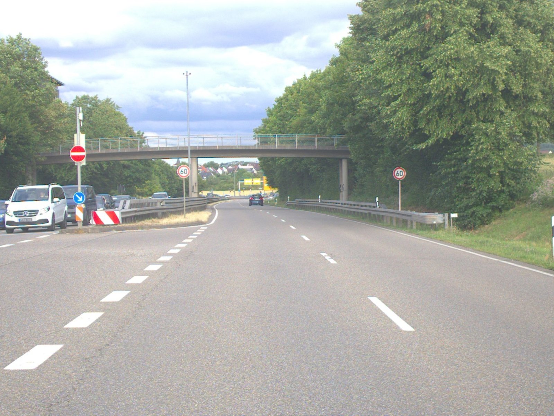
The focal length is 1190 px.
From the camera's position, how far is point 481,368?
10.3m

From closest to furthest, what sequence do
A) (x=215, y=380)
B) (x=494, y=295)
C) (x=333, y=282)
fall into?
(x=215, y=380)
(x=494, y=295)
(x=333, y=282)

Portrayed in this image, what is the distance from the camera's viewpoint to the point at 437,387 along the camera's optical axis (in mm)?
9201

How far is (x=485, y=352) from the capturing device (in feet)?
37.0

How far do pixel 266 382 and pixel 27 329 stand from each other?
14.9ft

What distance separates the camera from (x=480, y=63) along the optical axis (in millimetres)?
45784

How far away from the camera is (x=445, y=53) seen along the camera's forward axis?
47118 millimetres

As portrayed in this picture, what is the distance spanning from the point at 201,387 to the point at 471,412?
6.96ft

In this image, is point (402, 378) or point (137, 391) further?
point (402, 378)

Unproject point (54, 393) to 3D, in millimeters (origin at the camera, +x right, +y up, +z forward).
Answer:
(-1650, -1369, 8785)

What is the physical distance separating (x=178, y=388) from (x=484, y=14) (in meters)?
39.1

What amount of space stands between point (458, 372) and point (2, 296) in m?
8.70

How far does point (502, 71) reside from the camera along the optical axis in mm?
45178

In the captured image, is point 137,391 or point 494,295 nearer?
point 137,391

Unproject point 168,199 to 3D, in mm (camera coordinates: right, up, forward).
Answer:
(-5935, 480, 65102)

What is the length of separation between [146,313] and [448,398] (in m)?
6.53

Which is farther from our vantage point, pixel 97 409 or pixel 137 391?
pixel 137 391

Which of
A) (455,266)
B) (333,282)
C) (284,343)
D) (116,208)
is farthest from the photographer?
(116,208)

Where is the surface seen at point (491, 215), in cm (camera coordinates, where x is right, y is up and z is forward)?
(858, -31, 4766)

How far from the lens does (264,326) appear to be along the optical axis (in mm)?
13314

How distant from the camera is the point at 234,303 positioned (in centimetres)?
1596

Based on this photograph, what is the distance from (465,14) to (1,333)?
36822 millimetres

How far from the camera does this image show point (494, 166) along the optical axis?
4681cm
